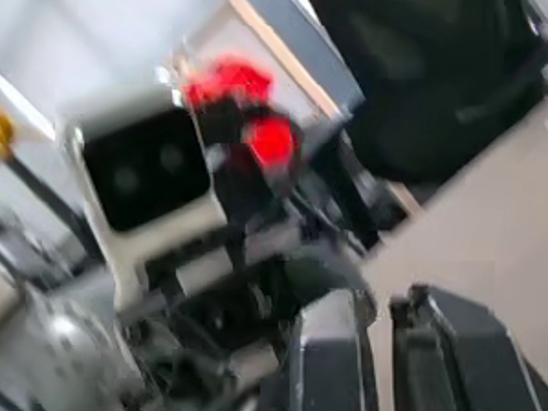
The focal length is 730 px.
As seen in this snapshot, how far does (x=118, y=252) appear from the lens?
25.3cm

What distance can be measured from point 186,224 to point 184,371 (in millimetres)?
51

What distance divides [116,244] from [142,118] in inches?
1.75

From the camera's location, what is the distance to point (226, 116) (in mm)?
272

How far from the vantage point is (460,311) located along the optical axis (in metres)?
0.08

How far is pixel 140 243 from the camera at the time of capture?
0.25 metres

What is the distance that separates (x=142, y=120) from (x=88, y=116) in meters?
0.02

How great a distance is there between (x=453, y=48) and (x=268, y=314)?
94.4cm

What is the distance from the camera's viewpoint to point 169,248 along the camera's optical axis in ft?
0.84

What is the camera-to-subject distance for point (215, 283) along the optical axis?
24.1 centimetres

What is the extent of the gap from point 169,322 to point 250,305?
0.03m

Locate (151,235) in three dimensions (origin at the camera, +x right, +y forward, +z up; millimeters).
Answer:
(-42, 253, -11)

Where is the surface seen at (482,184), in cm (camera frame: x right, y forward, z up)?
(20.0, 68.2, 2.0)

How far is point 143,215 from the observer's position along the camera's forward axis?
25.1 centimetres

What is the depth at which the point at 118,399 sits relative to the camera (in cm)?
36.6

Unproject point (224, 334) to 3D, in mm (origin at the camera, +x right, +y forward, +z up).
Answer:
(-16, 243, -44)

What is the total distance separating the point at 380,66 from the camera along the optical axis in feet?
4.05
